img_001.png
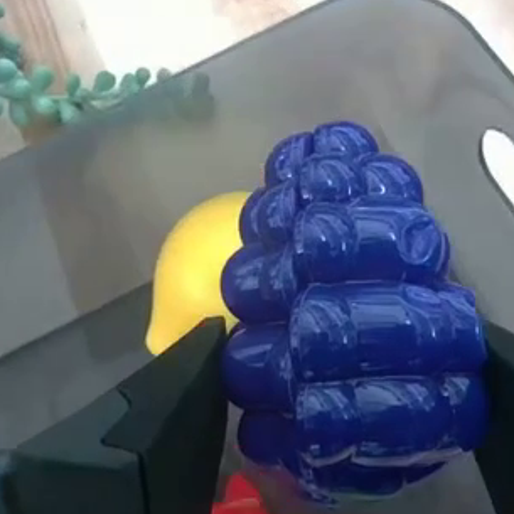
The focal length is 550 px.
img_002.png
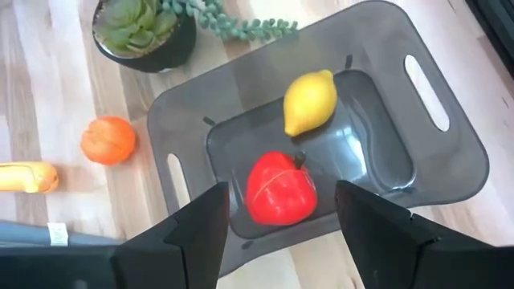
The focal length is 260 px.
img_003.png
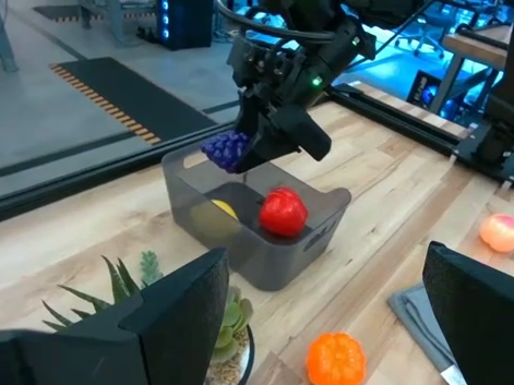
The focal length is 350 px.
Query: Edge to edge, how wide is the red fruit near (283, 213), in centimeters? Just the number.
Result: 5.8
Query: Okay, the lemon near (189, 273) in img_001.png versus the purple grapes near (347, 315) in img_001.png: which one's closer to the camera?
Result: purple grapes
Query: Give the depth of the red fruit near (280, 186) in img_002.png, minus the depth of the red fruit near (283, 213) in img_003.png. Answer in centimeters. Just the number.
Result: -22.8
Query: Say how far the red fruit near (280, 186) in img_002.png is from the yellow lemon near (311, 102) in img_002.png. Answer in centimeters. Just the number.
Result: 7.3
